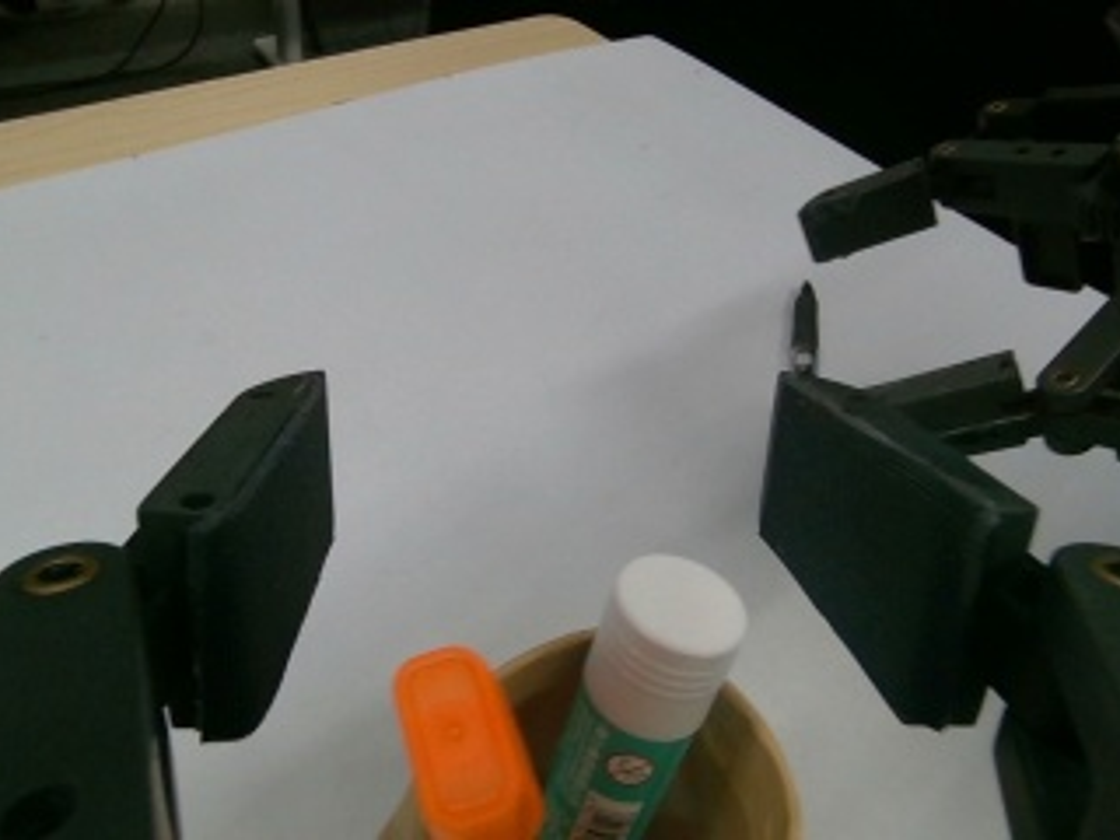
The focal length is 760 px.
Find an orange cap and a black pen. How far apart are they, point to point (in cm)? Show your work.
Orange cap: pixel (477, 789), depth ≈ 9.5 cm
Black pen: pixel (806, 306), depth ≈ 37.0 cm
Gap in the image plane ≈ 18.3 cm
Depth gap = 37.0 − 9.5 = 27.5 cm
Total distance = √(gap in the image plane² + depth gap²) = √(18.3² + 27.5²) = 33.0 cm
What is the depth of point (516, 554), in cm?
26.7
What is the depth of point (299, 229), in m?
0.371
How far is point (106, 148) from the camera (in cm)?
42.0
